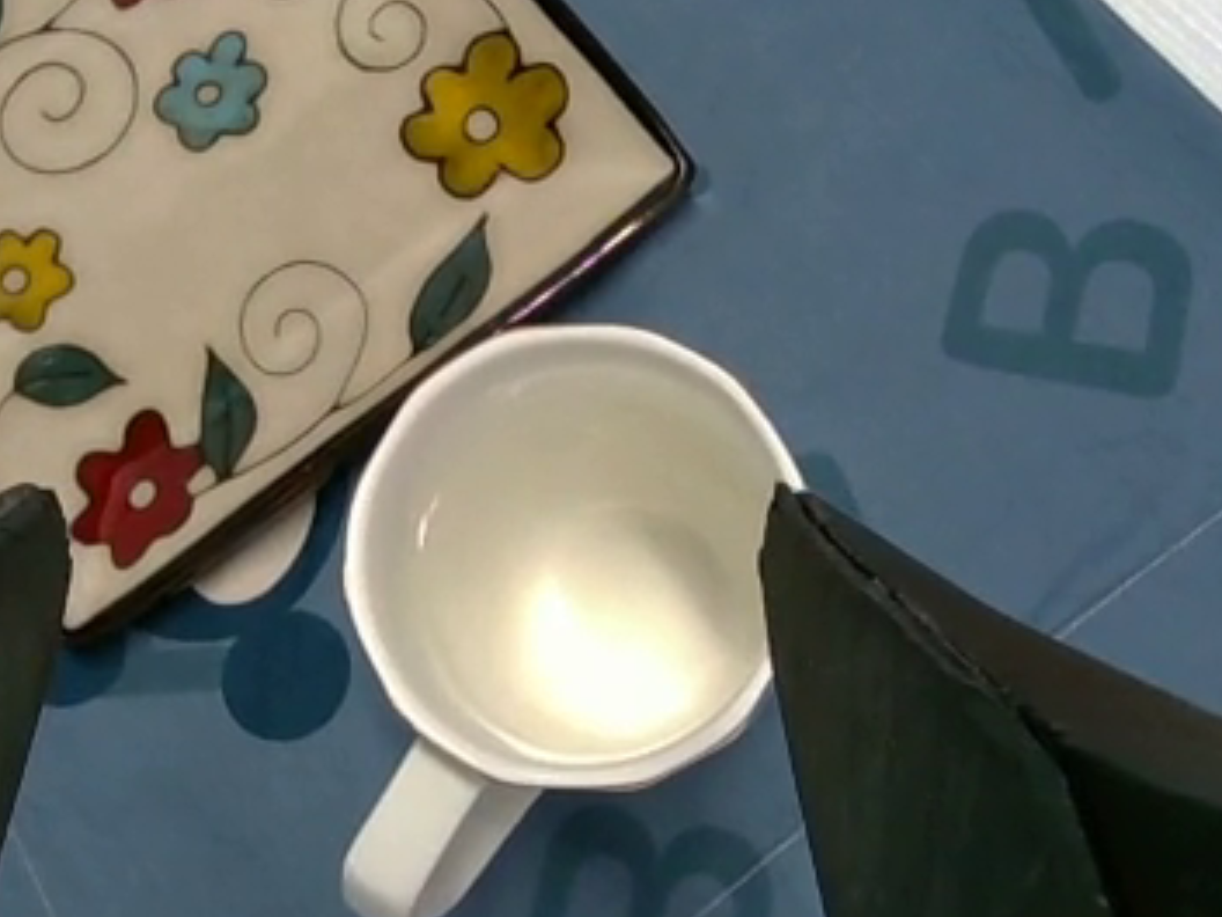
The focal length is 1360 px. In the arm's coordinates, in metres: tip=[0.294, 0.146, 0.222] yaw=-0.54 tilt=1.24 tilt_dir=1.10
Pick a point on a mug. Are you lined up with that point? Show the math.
Mug: pixel (557, 515)
Going straight down, the gripper lands at: (560, 667)
Gap right in the picture ≈ 0.000 m
Gap up in the picture ≈ 0.029 m
Picture right, in the arm's axes = (cos(yaw), sin(yaw)) = (cos(-0.54), sin(-0.54)) = (0.858, -0.514)
Picture up, in the arm's axes = (-sin(yaw), cos(yaw)) = (0.514, 0.858)
Move = gap right × picture right + gap up × picture up = 0.000 × (0.858, -0.514) + 0.029 × (0.514, 0.858) = (0.015, 0.025) m
Target = tip + move = (0.294, 0.146) + (0.015, 0.025) = (0.309, 0.171) m
Length of the move = √(0.015² + 0.025²) = 0.029 m
Lined up (within 0.02 m)? 0.029 ≥ 0.02, so no
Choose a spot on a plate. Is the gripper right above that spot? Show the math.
Plate: pixel (241, 133)
Going straight down, the gripper lands at: (560, 667)
Gap right in the picture ≈ -0.101 m
Gap up in the picture ≈ 0.166 m
Picture right, in the arm's axes = (cos(yaw), sin(yaw)) = (cos(-0.54), sin(-0.54)) = (0.858, -0.514)
Picture up, in the arm's axes = (-sin(yaw), cos(yaw)) = (0.514, 0.858)
Move = gap right × picture right + gap up × picture up = -0.101 × (0.858, -0.514) + 0.166 × (0.514, 0.858) = (-0.001, 0.194) m
Target = tip + move = (0.294, 0.146) + (-0.001, 0.194) = (0.293, 0.340) m
Length of the move = √((-0.001)² + 0.194²) = 0.194 m
Lined up (within 0.02 m)? 0.194 ≥ 0.02, so no
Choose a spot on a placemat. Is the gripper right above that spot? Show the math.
Placemat: pixel (1043, 324)
Going straight down, the gripper lands at: (560, 667)
Gap right in the picture ≈ 0.114 m
Gap up in the picture ≈ 0.092 m
Picture right, in the arm's axes = (cos(yaw), sin(yaw)) = (cos(-0.54), sin(-0.54)) = (0.858, -0.514)
Picture up, in the arm's axes = (-sin(yaw), cos(yaw)) = (0.514, 0.858)
Move = gap right × picture right + gap up × picture up = 0.114 × (0.858, -0.514) + 0.092 × (0.514, 0.858) = (0.145, 0.020) m
Target = tip + move = (0.294, 0.146) + (0.145, 0.020) = (0.439, 0.166) m
Length of the move = √(0.145² + 0.020²) = 0.146 m
Lined up (within 0.02 m)? 0.146 ≥ 0.02, so no
